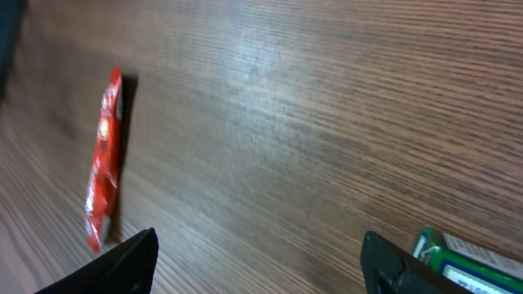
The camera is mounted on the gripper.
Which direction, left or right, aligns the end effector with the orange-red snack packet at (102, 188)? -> left
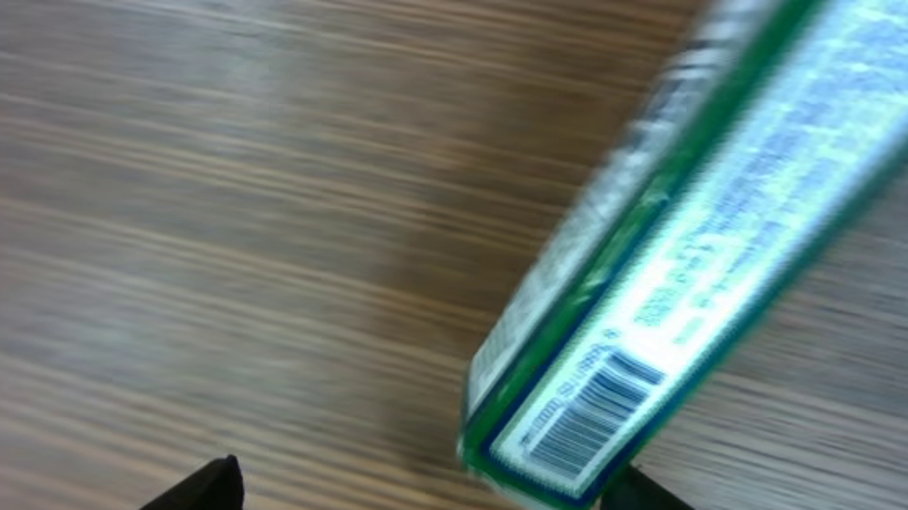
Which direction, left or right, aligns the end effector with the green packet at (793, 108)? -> right
